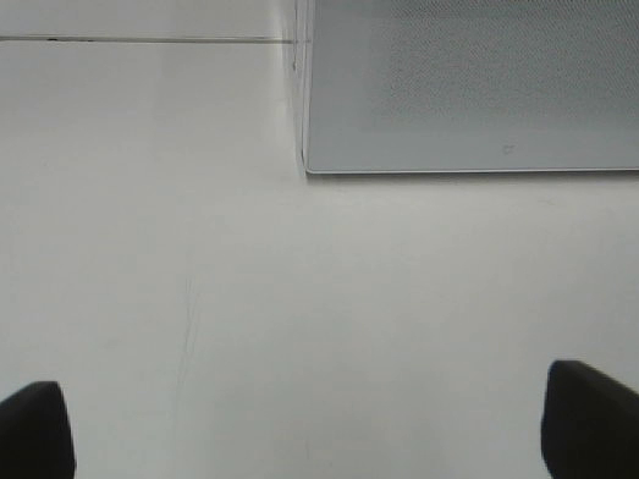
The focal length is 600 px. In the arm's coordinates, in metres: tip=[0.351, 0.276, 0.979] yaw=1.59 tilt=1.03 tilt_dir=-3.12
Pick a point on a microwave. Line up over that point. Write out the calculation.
Microwave: at (414, 86)
Going straight down, the gripper lands: below the picture
Offset right in the picture ≈ 0.088 m
Offset up in the picture ≈ 0.361 m
Picture right, in the arm's axes = (cos(yaw), sin(yaw)) = (cos(1.59), sin(1.59)) = (-0.019, 1.000)
Picture up, in the arm's axes = (-sin(yaw), cos(yaw)) = (-1.000, -0.019)
Move = offset right × picture right + offset up × picture up = 0.088 × (-0.019, 1.000) + 0.361 × (-1.000, -0.019) = (-0.363, 0.081) m
New position = tip + move = (0.351, 0.276) + (-0.363, 0.081) = (-0.012, 0.357) m
Distance to move = √((-0.363)² + 0.081²) = 0.372 m
Lined up before moving (within 0.02 m)? 0.372 ≥ 0.02, so no
